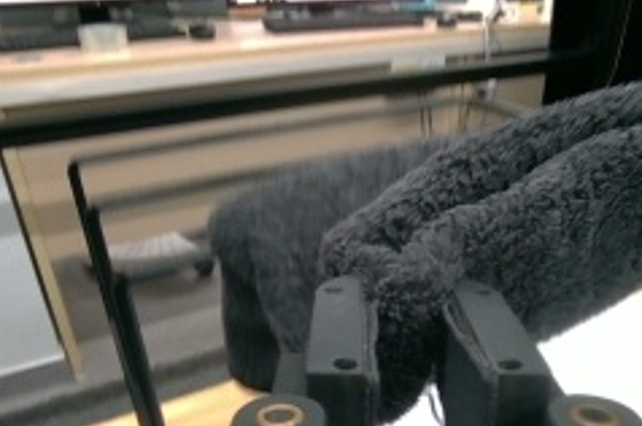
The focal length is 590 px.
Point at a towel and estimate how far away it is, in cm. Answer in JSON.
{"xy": [551, 208], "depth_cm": 11.0}
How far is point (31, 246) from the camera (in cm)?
128.6
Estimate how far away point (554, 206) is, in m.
0.110
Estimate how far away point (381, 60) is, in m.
1.473
